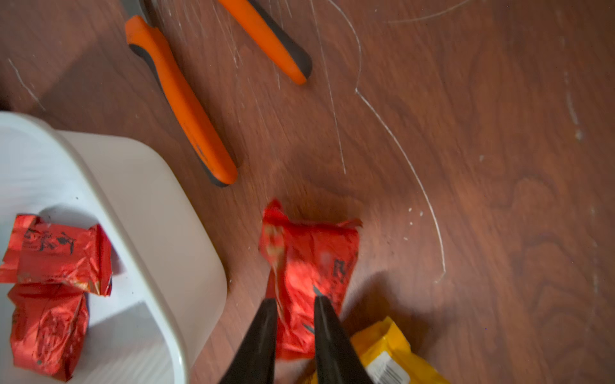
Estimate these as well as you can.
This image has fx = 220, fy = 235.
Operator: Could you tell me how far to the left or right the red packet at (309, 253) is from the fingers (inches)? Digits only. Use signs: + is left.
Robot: -0.2
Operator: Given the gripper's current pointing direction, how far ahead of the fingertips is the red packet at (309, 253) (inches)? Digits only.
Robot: 0.8
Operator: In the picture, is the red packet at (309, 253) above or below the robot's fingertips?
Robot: above
